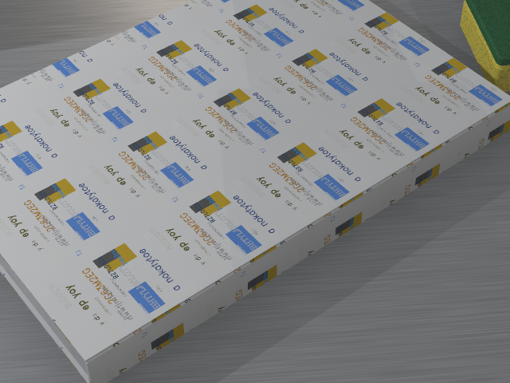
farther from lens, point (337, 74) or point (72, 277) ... point (337, 74)
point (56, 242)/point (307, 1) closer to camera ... point (56, 242)
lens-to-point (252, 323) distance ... 43.4 cm
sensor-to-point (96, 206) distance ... 45.5 cm
